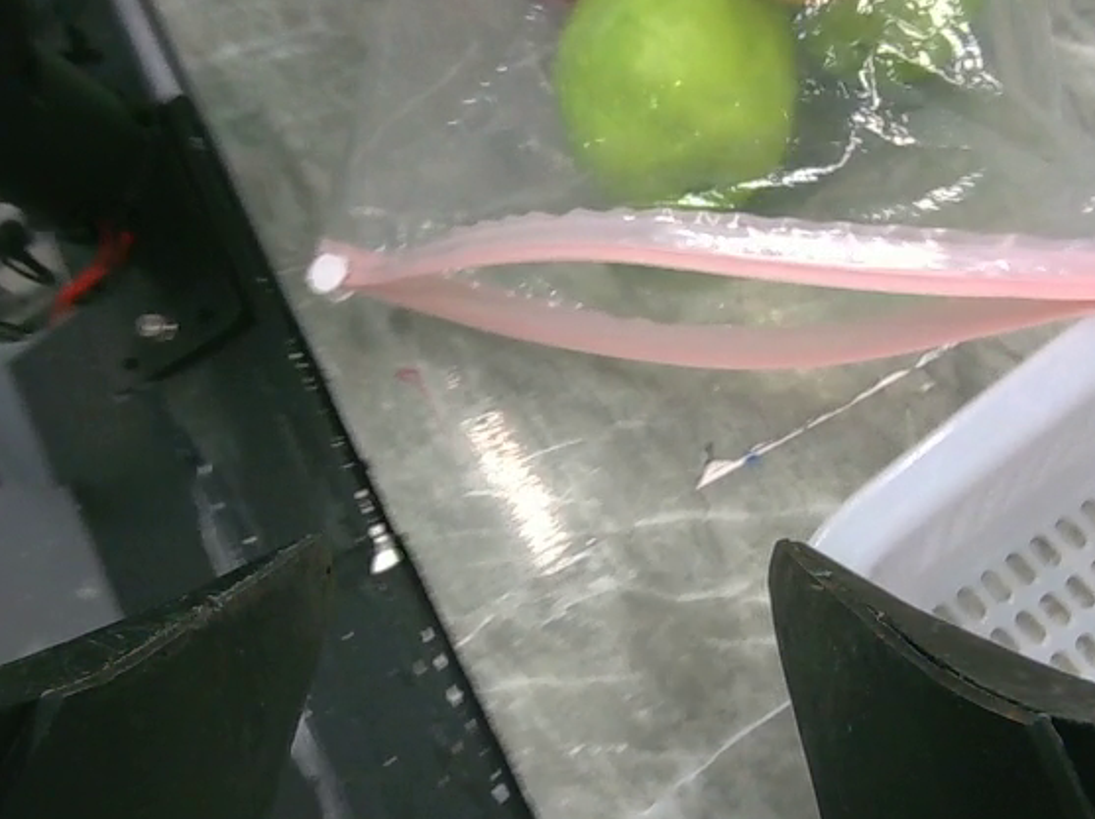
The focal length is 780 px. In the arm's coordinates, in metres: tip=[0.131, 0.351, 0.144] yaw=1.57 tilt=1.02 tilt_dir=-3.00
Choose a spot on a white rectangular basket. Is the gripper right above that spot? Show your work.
White rectangular basket: pixel (1033, 525)
Going straight down, the gripper lands at: (646, 562)
Gap right in the picture: about 0.128 m
Gap up in the picture: about 0.013 m
Picture right, in the arm's axes = (cos(yaw), sin(yaw)) = (cos(1.57), sin(1.57)) = (0.001, 1.000)
Picture up, in the arm's axes = (-sin(yaw), cos(yaw)) = (-1.000, 0.001)
Move = gap right * picture right + gap up * picture up = 0.128 * (0.001, 1.000) + 0.013 * (-1.000, 0.001) = (-0.013, 0.128) m
Goal = tip + move = (0.131, 0.351) + (-0.013, 0.128) = (0.118, 0.479) m
Distance to move = sqrt((-0.013)^2 + 0.128^2) = 0.129 m
Lined up (within 0.02 m)? 0.129 >= 0.02, so no
